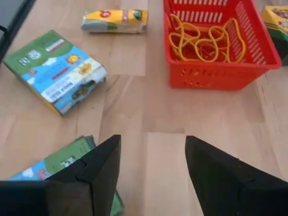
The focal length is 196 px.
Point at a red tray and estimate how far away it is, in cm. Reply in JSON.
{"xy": [221, 42], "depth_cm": 27.8}
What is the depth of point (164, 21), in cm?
22.2
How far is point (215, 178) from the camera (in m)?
0.074
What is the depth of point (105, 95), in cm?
23.6
